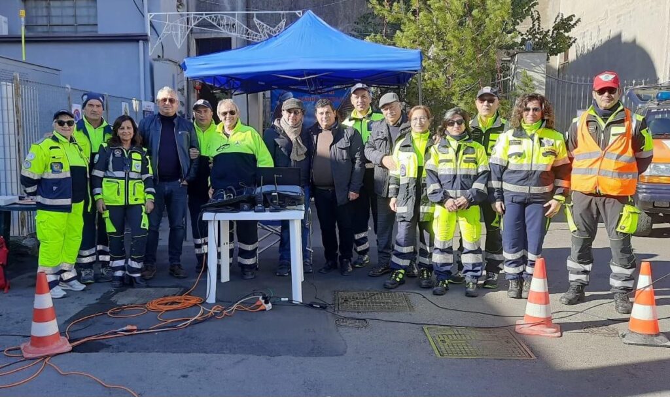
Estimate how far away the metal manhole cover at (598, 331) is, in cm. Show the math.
Opposite edges: (583, 328), (618, 332)
Actual size ≈ 30.5 cm
Size in the image = √((618 − 583)² + (332 − 328)²) = 35 px
Focal length ≈ 520 px
Distance = focal length × actual size ÷ size in the image = 520 × 30.5 ÷ 35 = 453.1 cm
